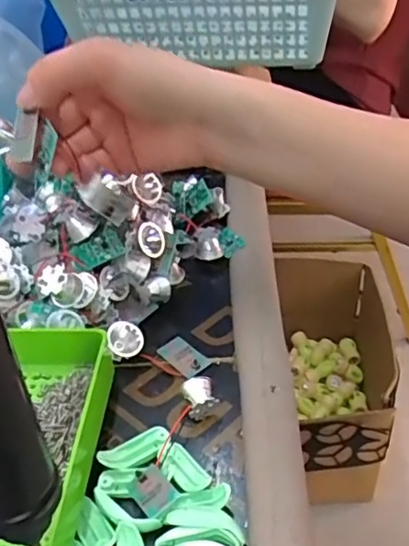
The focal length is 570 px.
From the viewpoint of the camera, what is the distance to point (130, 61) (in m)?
0.334

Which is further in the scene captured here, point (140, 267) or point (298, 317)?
point (298, 317)

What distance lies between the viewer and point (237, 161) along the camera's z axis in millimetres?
365

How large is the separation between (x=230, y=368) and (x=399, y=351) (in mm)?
1053

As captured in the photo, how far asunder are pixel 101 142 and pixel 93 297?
9.6 centimetres

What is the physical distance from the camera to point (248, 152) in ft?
1.171

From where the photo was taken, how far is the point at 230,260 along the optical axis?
17.76 inches

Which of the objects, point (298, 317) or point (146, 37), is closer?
point (146, 37)

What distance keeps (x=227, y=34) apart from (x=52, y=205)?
0.691ft

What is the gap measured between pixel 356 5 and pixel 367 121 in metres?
0.571

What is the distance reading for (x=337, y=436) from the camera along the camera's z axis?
0.855 m

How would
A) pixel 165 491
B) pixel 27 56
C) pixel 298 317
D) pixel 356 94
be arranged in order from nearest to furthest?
pixel 165 491 → pixel 27 56 → pixel 356 94 → pixel 298 317

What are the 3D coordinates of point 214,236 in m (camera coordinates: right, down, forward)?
(0.010, -0.025, 0.453)

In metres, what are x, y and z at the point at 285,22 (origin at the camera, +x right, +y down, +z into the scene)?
(0.068, -0.192, 0.490)

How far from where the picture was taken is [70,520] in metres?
0.292

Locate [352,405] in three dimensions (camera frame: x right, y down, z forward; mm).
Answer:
(295, 263, 1085)

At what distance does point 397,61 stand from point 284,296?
19.24 inches

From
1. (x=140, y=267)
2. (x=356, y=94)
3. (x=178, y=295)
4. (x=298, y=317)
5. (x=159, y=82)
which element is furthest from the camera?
(x=298, y=317)

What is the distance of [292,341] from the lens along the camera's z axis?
122.7 centimetres

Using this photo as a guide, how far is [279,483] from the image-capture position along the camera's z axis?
0.294m

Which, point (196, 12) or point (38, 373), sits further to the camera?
point (196, 12)

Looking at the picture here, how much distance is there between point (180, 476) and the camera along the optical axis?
31.0 centimetres

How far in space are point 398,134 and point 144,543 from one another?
27.8 centimetres
